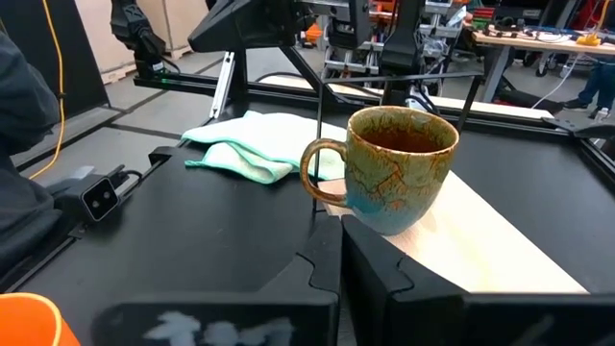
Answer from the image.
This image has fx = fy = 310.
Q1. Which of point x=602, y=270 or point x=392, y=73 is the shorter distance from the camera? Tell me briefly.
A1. That would be point x=602, y=270.

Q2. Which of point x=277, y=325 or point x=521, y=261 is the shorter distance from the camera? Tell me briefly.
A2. That would be point x=277, y=325.

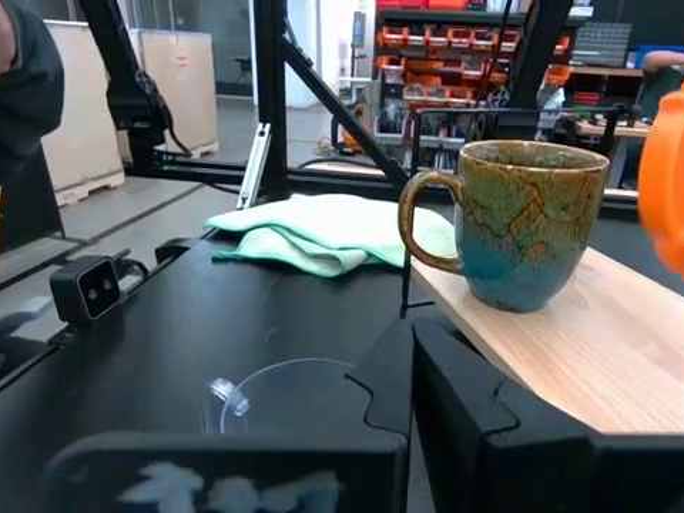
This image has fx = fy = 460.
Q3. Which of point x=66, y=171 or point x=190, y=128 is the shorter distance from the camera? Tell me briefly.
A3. That would be point x=66, y=171.

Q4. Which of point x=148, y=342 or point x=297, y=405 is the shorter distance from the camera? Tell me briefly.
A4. That would be point x=297, y=405.

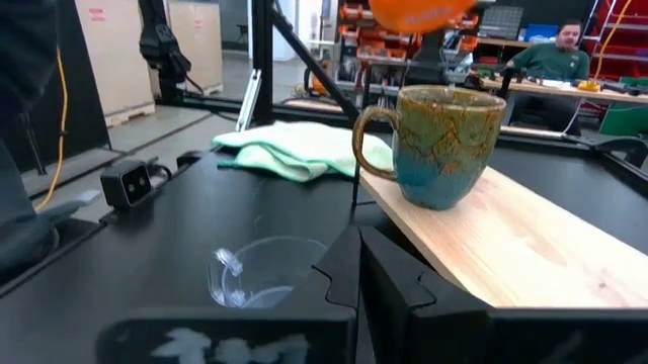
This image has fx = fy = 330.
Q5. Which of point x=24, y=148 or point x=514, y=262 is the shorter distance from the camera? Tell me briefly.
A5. That would be point x=514, y=262.

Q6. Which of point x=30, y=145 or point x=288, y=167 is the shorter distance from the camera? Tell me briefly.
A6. That would be point x=288, y=167.

